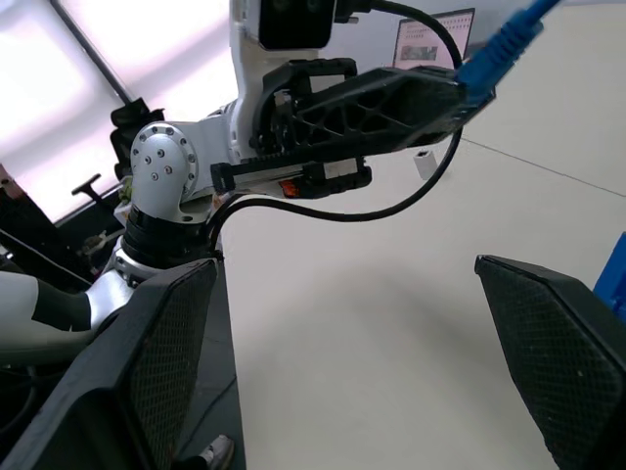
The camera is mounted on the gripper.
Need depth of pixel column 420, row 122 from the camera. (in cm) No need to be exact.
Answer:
about 11 centimetres
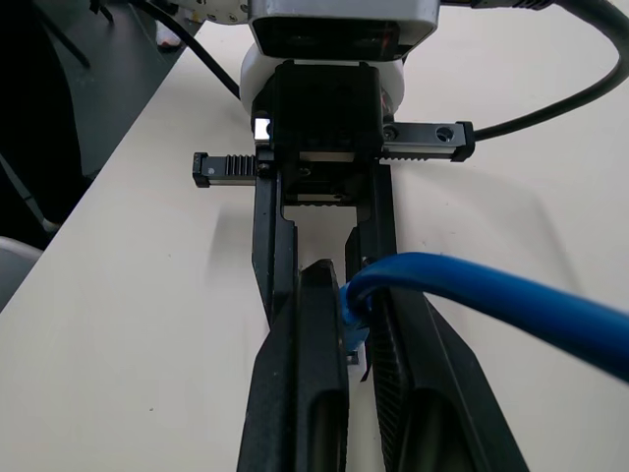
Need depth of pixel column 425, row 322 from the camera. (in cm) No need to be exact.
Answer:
about 7 centimetres
